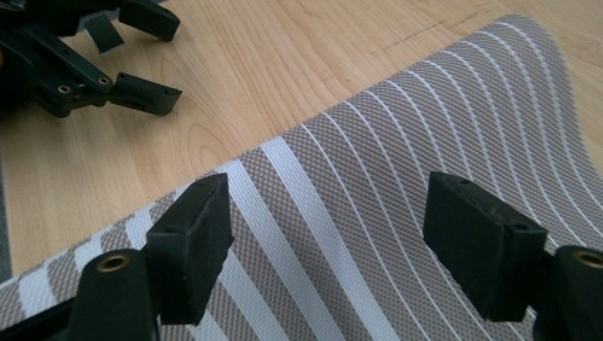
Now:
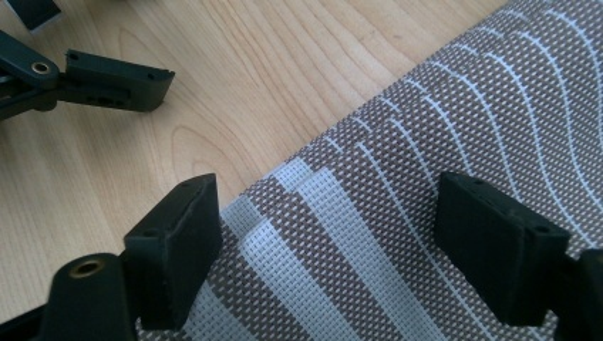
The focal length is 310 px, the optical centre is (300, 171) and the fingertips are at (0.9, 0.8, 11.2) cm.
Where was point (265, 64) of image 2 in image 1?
[257, 90]
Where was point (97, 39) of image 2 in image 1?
[146, 63]
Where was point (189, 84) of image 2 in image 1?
[205, 97]
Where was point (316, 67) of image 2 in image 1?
[291, 95]
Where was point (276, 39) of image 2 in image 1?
[267, 74]
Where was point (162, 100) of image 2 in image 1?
[171, 108]
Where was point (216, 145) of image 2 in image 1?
[218, 138]
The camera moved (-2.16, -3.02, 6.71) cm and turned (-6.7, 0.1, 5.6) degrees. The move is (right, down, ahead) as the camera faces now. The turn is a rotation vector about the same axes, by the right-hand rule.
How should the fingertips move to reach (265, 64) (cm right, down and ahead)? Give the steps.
In image 1: (257, 90)
Lens distortion: small
Without the rotation = (257, 90) rotated by (6.7, -0.1, -5.6) degrees = (245, 55)
Parallax in x = 245 − 265 = -20 px
Pixels from centre = 245 − 300 = -55 px
Depth = (focal length × move right − pixels from centre × move ahead) ÷ parallax = (310 × (-2.16) − (-55) × 6.71) ÷ (-20) = (-669.6 − (-369.05)) ÷ (-20) = -300.55 ÷ (-20) = 15.0 cm
Right of the camera = (x − centre x) × depth ÷ focal length = (265 − 300) × 15.0 ÷ 310 = -1.7 cm
Down from the camera = (y − centre y) × depth ÷ focal length = (64 − 171) × 15.0 ÷ 310 = -5.2 cm
Offset = (right, down, depth) − fingertips = (-1.7, -5.2, 15.0) − (0.9, 0.8, 11.2) = (-2.6, -6.0, 3.8) cm
Between the fingers? no
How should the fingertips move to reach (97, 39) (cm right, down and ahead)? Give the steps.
In image 1: (146, 63)
Lens distortion: small
Without the rotation = (146, 63) rotated by (6.7, -0.1, -5.6) degrees = (126, 37)
Parallax in x = 126 − 97 = 29 px
Pixels from centre = 126 − 300 = -174 px
Depth = (focal length × move right − pixels from centre × move ahead) ÷ parallax = (310 × (-2.16) − (-174) × 6.71) ÷ 29 = (-669.6 − (-1167.54)) ÷ 29 = 497.94 ÷ 29 = 17.2 cm
Right of the camera ≈ -11.4 cm
Down from the camera ≈ -7.4 cm
Offset = (right, down, depth) − fingertips = (-11.4, -7.4, 17.2) − (0.9, 0.8, 11.2) = (-12.3, -8.2, 6.0) cm
Between the fingers? no
